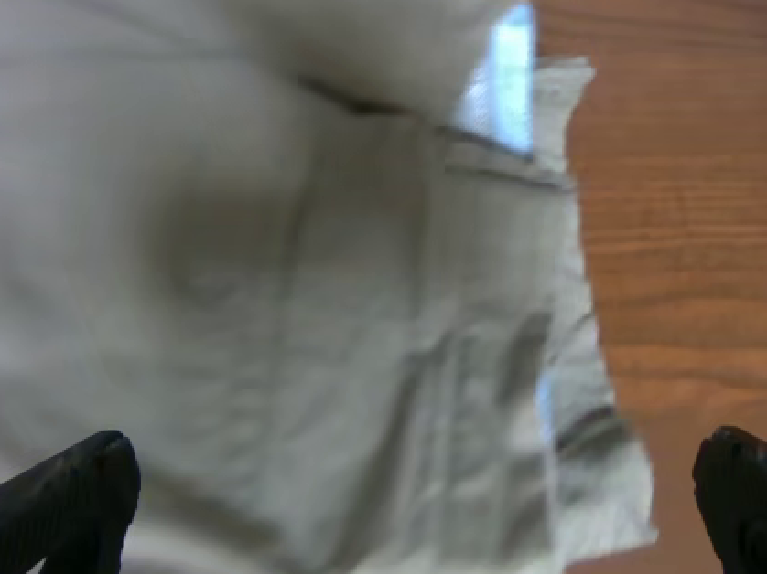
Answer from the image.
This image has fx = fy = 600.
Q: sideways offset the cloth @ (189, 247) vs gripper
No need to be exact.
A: Left by 9 cm
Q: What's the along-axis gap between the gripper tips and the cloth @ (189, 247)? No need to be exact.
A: 15 cm
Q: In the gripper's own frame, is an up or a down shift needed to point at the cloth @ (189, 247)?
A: Down
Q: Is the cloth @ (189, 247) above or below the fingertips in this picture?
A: Above
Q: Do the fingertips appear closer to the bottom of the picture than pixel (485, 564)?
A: No
